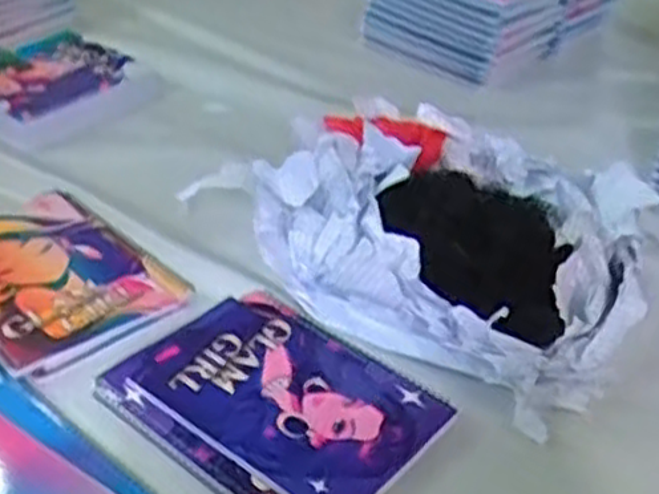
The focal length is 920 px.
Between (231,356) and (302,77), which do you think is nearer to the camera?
(231,356)

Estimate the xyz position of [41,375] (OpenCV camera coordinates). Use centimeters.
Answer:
(-21.2, 9.4, 67.6)

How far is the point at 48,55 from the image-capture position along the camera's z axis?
1.08 m

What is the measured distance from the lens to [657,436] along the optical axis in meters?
0.72

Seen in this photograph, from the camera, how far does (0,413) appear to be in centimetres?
64.5

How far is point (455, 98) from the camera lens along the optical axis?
3.994ft

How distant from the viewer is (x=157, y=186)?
99.8cm

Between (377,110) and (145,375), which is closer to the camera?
(145,375)

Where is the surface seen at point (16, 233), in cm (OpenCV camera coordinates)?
(-27.3, -1.2, 80.1)

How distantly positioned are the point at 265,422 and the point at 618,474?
0.27 m

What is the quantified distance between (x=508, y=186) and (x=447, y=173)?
0.188ft

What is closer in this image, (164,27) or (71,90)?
(71,90)

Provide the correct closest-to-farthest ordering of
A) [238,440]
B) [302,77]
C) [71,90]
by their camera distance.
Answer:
[238,440], [71,90], [302,77]

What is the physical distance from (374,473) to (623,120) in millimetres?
670

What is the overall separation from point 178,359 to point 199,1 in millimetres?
866

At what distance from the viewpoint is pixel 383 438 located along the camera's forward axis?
65.0cm

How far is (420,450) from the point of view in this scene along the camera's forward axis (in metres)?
0.64

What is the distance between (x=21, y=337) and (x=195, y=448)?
0.17 meters

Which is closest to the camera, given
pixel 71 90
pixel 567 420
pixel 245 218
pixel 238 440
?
pixel 238 440

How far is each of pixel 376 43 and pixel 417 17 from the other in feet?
0.23

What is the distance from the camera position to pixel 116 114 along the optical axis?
40.21 inches

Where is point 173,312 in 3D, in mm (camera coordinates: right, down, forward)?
(-126, 53, 744)

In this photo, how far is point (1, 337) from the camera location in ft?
2.29
